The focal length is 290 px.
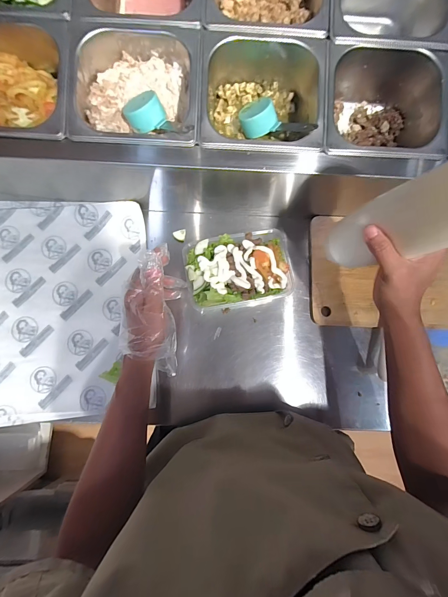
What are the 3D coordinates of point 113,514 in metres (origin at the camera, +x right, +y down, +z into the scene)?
(-0.121, 0.237, 0.317)

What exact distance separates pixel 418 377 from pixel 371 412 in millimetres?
186

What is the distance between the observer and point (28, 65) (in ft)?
1.462

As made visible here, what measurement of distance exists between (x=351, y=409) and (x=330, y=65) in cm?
52.5

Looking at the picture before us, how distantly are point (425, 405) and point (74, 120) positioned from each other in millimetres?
570

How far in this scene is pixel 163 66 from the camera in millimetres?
433

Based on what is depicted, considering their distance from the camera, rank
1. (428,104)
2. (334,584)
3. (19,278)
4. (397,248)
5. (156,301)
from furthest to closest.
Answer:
(19,278)
(428,104)
(156,301)
(397,248)
(334,584)

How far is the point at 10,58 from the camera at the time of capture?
44.0 centimetres

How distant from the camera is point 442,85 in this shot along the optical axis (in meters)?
0.407

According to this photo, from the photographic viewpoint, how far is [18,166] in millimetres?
515

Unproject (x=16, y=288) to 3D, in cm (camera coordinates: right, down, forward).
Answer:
(-35.7, -1.8, 49.8)

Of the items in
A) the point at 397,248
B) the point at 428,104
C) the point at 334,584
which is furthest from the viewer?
the point at 428,104

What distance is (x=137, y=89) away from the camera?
0.432 m

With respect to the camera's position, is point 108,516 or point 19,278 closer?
point 108,516

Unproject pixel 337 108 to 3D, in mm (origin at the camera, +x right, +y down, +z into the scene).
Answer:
(190, -317, 484)

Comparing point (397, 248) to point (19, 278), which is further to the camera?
point (19, 278)

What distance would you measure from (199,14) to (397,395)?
56.6 cm

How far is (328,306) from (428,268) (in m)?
0.204

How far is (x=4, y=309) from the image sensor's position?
49.1cm

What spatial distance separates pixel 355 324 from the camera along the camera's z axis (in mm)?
513

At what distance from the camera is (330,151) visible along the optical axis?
40.4 cm

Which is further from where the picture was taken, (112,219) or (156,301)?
(112,219)

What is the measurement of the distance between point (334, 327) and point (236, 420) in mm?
239
